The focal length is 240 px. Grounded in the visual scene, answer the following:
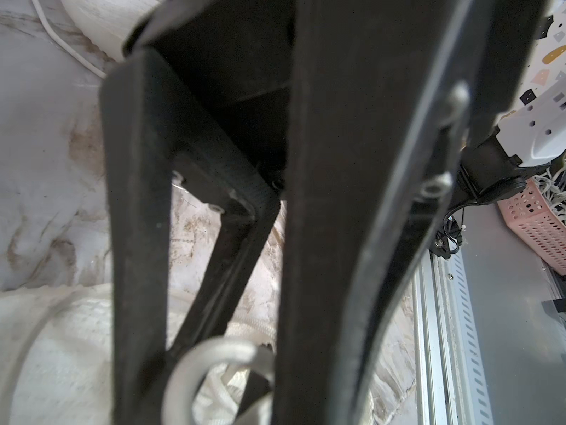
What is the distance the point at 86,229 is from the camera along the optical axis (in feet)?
0.522

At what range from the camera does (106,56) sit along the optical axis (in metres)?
0.230

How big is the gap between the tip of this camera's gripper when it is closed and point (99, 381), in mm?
89

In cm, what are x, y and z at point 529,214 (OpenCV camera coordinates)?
(59.9, 0.5, 59.8)

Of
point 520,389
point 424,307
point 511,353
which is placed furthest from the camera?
point 511,353

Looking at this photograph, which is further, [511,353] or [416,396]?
[511,353]

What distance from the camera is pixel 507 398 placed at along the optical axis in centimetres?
32.7

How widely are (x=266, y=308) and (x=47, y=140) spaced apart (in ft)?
0.672

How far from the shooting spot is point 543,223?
1.963 ft

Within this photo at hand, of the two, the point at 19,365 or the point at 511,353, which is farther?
the point at 511,353

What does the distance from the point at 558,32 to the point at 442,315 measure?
0.581m

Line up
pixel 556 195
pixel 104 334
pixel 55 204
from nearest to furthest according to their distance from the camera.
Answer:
pixel 104 334, pixel 55 204, pixel 556 195

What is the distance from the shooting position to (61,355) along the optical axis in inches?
4.23

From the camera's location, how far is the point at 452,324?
333mm

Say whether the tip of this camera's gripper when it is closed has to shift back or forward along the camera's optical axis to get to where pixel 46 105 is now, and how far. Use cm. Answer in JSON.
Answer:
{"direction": "forward", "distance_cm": 8.8}

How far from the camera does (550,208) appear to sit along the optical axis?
0.594m

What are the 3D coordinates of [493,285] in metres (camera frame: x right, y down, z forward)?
(0.398, 0.130, 0.458)

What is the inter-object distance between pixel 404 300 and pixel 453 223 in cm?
24.8

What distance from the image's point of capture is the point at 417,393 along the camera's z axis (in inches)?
9.82

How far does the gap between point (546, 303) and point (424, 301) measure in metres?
0.493

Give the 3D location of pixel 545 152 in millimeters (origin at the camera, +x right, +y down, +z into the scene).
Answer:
(317, -68, 300)

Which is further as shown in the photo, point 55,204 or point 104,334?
point 55,204

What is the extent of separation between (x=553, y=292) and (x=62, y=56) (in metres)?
1.035

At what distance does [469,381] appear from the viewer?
300 mm

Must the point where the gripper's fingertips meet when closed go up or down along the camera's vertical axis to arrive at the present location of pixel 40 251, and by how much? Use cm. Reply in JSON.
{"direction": "up", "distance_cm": 3.2}

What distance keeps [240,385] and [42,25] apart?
0.326m

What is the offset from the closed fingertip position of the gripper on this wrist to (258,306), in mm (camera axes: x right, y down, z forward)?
(-19, 21, 105)
